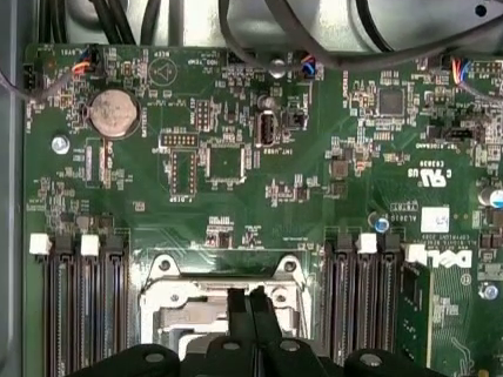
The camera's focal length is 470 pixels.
- Depth estimate for the round silver coin battery, please.
- Approx. 201 mm.
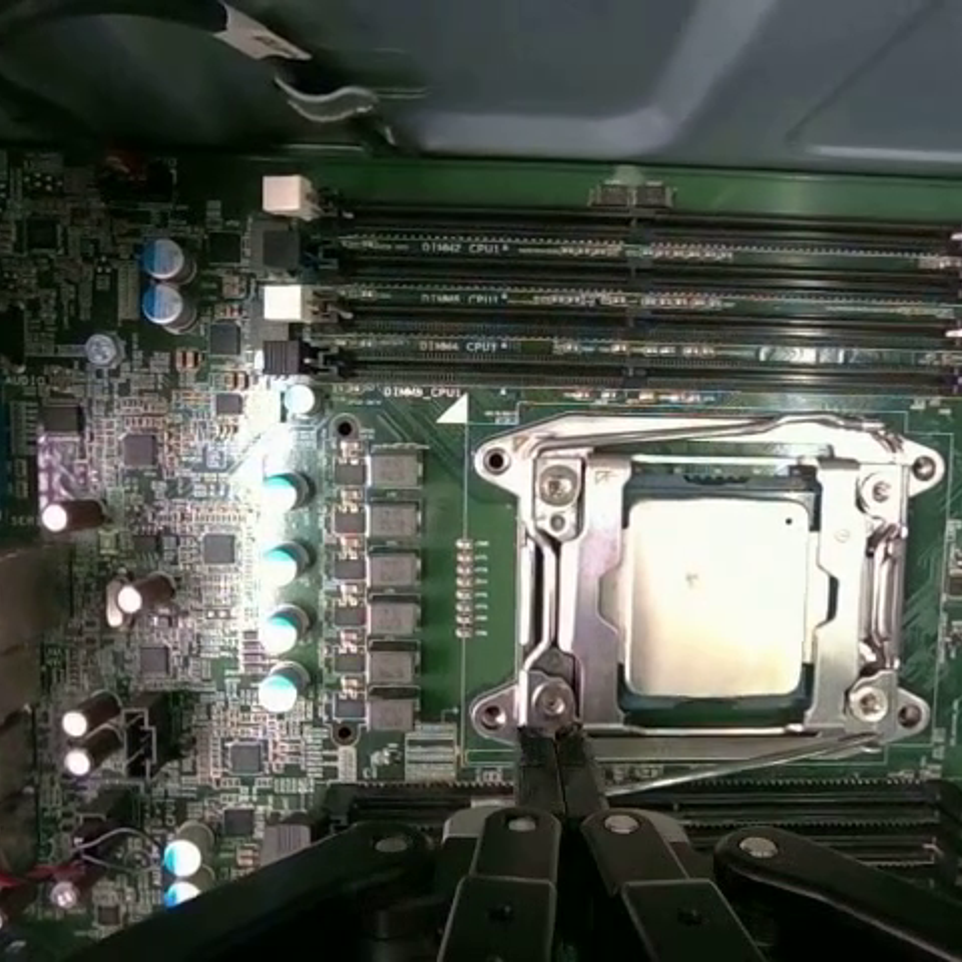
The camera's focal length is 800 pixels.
- Depth estimate for the cpu, please.
- Approx. 170 mm.
